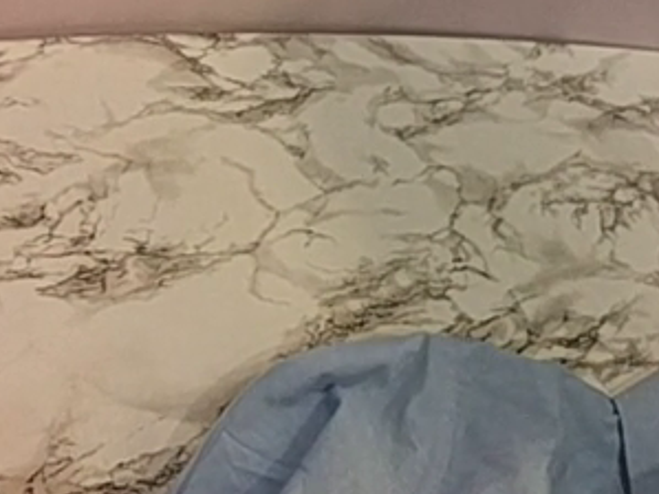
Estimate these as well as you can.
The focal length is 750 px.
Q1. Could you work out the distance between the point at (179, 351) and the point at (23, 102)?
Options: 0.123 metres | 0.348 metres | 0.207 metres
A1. 0.207 metres

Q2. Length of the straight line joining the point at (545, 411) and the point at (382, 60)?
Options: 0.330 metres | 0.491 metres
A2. 0.330 metres

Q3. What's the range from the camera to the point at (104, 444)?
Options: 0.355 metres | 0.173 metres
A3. 0.355 metres

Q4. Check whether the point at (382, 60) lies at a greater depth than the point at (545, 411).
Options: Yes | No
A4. Yes

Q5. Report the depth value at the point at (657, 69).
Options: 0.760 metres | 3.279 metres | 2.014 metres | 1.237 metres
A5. 0.760 metres

